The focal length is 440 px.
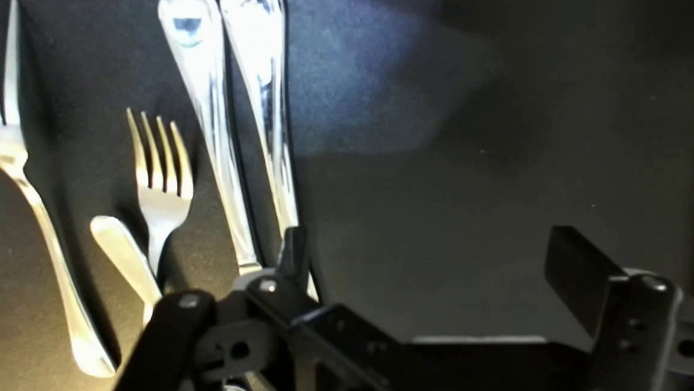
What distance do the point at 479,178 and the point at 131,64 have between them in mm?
149

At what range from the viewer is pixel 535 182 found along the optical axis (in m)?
0.19

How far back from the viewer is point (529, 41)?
163 millimetres

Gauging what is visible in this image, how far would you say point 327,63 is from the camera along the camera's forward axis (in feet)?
0.56

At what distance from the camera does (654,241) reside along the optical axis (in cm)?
19.4

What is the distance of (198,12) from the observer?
0.16 meters

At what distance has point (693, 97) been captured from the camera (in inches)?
6.58

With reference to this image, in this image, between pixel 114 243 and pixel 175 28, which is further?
pixel 114 243

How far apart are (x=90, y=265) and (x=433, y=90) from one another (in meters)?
0.19

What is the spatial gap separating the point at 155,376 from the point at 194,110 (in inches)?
4.90

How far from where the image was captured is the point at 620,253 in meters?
0.20

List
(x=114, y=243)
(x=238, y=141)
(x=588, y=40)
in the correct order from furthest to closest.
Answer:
(x=114, y=243) > (x=238, y=141) > (x=588, y=40)

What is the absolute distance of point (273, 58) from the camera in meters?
0.17

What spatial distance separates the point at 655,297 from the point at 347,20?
13.0cm

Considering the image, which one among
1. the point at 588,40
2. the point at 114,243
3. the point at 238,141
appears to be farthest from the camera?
the point at 114,243

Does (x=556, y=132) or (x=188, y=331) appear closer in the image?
(x=188, y=331)

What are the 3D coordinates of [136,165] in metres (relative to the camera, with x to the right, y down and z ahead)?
(-0.093, -0.013, 0.195)

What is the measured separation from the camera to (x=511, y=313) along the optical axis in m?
0.22

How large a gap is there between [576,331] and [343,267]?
0.400 ft

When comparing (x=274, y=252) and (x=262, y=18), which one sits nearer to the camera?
(x=262, y=18)

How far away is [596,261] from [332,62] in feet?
0.37

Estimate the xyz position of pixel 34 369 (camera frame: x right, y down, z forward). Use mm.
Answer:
(-184, 102, 259)

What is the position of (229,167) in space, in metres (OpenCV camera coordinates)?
(-0.050, -0.012, 0.189)
